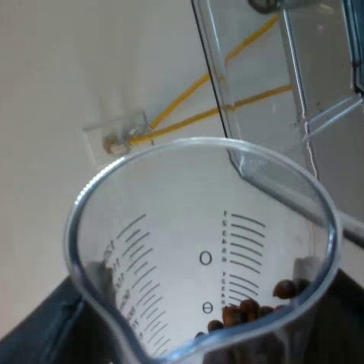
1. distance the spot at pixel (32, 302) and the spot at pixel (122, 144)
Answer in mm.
Around 340 millimetres, point to point.
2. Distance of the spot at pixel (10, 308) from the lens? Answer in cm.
Approximately 85.9 centimetres.
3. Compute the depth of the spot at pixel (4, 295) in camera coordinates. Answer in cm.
I'd say 85.3 centimetres.
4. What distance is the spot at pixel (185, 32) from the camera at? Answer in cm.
Its depth is about 81.9 centimetres.
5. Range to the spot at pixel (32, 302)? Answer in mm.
Approximately 862 millimetres.
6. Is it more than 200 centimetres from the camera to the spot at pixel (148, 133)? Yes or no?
No
